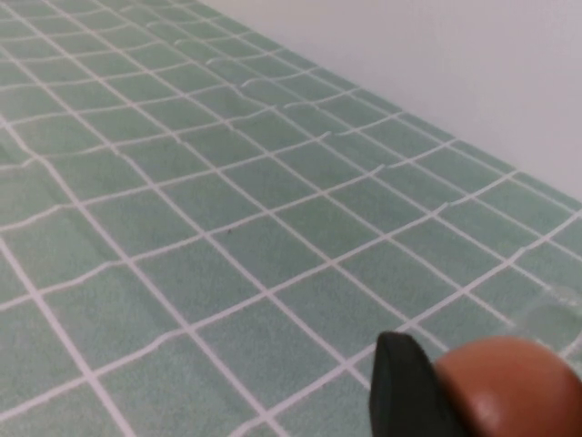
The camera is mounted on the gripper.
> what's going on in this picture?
a green tiled surface with pale grout lines runs up to a plain light wall, with a smooth reddish-brown object next to a black gripper part in the bottom right corner.
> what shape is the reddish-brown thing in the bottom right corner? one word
round
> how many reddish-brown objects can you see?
there is one reddish-brown object.
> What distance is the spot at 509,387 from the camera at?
Roughly 9.8 cm.
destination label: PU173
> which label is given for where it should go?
label PU173
